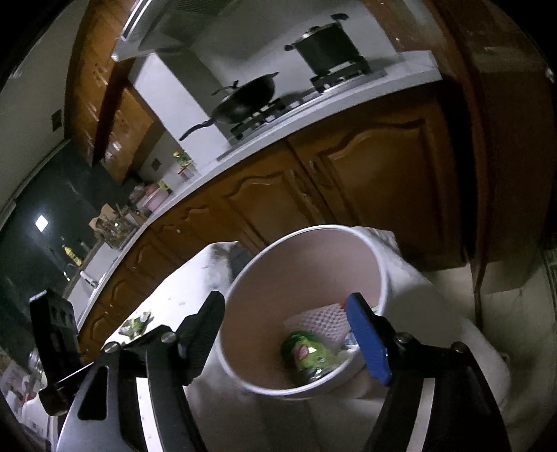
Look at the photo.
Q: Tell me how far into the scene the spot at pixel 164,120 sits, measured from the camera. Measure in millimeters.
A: 1006mm.
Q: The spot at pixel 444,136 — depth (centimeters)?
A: 37.9cm.
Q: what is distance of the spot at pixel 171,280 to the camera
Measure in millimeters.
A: 497mm.
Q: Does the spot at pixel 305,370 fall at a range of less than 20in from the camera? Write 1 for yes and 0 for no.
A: 1
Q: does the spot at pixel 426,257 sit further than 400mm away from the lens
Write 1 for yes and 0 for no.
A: 1
